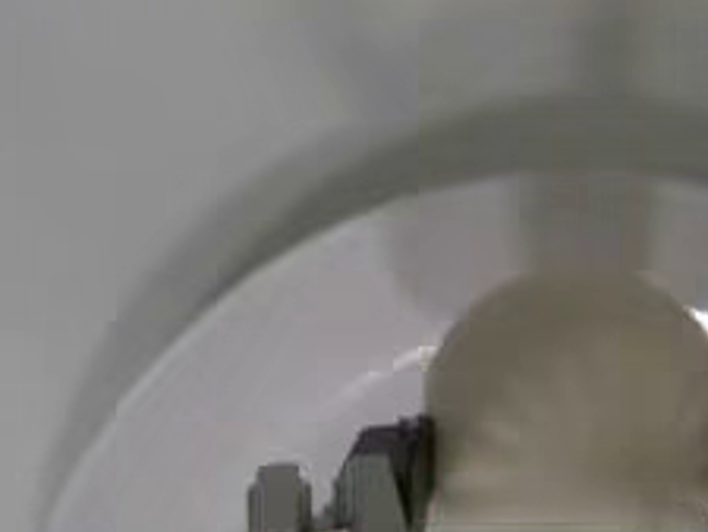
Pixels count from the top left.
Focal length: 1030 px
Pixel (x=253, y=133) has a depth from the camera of 0.31 m.
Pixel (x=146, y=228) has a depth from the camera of 0.32 m.
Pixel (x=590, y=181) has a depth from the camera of 0.28 m.
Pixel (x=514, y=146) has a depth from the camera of 0.31 m.
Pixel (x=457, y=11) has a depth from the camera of 0.31 m.
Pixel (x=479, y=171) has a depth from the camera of 0.31 m.
